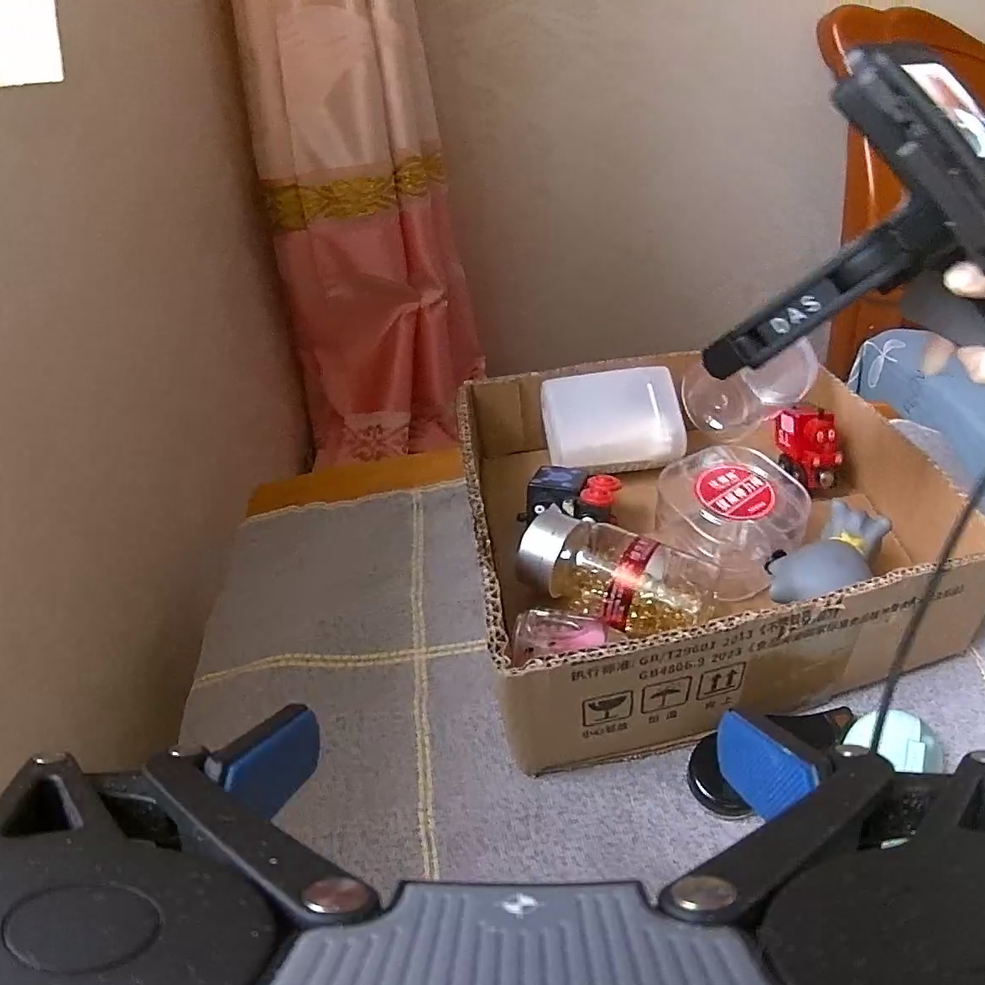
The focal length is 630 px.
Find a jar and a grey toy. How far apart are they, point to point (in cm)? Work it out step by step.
Jar: at (607, 573), depth ≈ 28.2 cm
Grey toy: at (836, 562), depth ≈ 27.0 cm
Difference in the image plane ≈ 11.0 cm
Depth difference = 28.2 - 27.0 = 1.2 cm
Distance = √(difference in the image plane² + depth difference²) = √(11.0² + 1.2²) = 11.1 cm
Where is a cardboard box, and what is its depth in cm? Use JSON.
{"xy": [644, 695], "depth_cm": 23.7}
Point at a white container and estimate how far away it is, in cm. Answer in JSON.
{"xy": [602, 418], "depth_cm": 38.2}
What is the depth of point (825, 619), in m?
0.229
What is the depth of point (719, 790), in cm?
24.0
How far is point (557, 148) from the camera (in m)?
0.863
